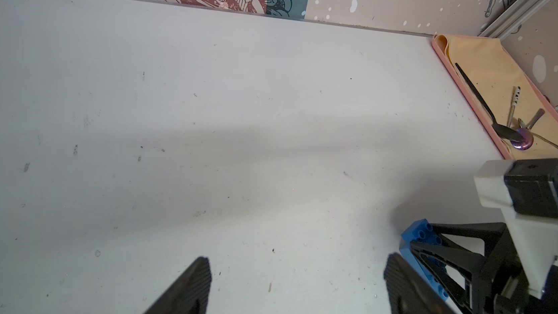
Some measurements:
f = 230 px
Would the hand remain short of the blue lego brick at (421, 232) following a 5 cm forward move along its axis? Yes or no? Yes.
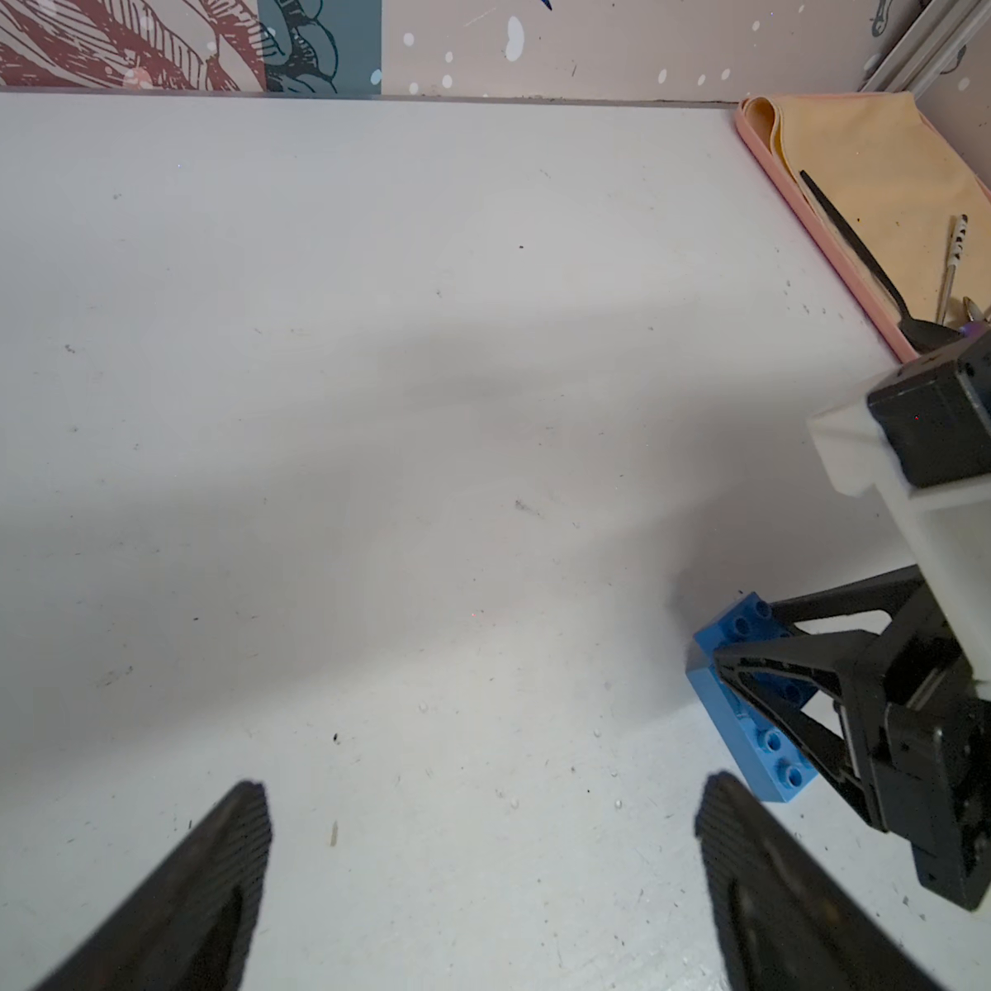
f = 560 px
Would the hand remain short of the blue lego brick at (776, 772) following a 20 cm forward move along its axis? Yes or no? No.
